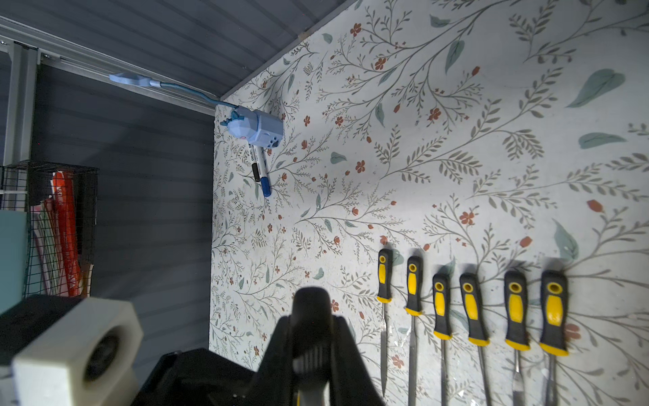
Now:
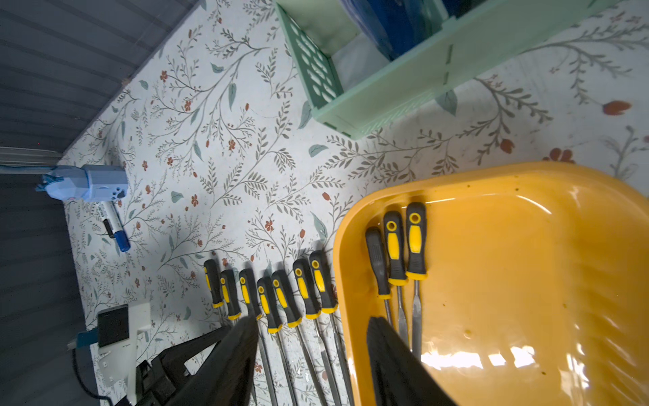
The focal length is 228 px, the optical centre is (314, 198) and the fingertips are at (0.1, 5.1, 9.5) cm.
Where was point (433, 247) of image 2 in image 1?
out of view
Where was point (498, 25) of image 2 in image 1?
out of view
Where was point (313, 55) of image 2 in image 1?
out of view
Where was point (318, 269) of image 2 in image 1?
[558, 296]
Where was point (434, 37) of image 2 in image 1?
out of view
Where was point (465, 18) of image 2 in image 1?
out of view
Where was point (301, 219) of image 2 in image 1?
[530, 224]
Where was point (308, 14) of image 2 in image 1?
out of view
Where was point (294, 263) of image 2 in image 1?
[510, 275]
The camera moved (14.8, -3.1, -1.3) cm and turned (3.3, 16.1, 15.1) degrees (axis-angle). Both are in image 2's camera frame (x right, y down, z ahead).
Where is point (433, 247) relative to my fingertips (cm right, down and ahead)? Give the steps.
Same point in image 1: out of view, so can't triangulate
Depth ≈ 19.9 cm
Right of the camera ≈ 10.5 cm
Down from the camera ≈ 4.0 cm
Offset = (right, down, depth) − fingertips = (10.5, 4.0, 19.9) − (0.1, 5.1, 9.5) = (10.4, -1.1, 10.4) cm
Would closing now pinch that exact spot? no
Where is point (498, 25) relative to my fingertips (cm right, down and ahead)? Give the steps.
Same point in image 1: out of view, so can't triangulate
Depth ≈ 12.2 cm
Right of the camera ≈ 9.9 cm
Down from the camera ≈ -8.7 cm
Offset = (right, down, depth) − fingertips = (9.9, -8.7, 12.2) − (0.1, 5.1, 9.5) = (9.8, -13.8, 2.7) cm
Would closing now pinch that exact spot? no
